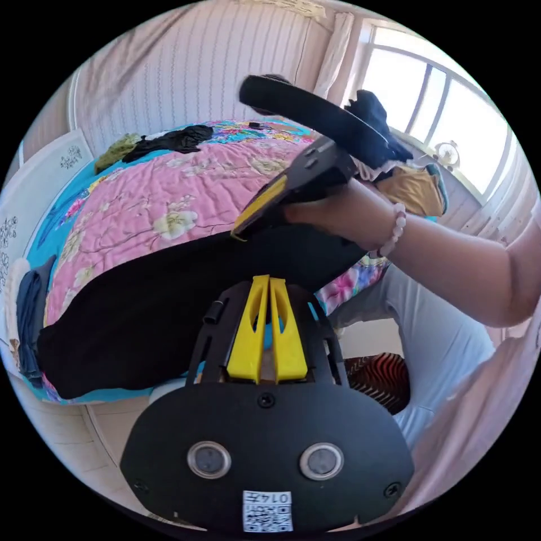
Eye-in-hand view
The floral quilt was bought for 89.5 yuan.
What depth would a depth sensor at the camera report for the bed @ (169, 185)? I'd estimate 44.7 cm.
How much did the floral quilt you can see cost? 89.5 yuan
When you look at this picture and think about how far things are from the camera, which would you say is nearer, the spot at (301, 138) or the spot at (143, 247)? It looks like the spot at (143, 247) is nearer.
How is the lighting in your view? Bright daylight comes through the window on the right, which looks overexposed.
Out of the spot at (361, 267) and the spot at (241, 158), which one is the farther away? Farther: the spot at (241, 158)
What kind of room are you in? A bedroom
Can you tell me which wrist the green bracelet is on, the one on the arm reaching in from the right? The bracelet is pale pink, not green.
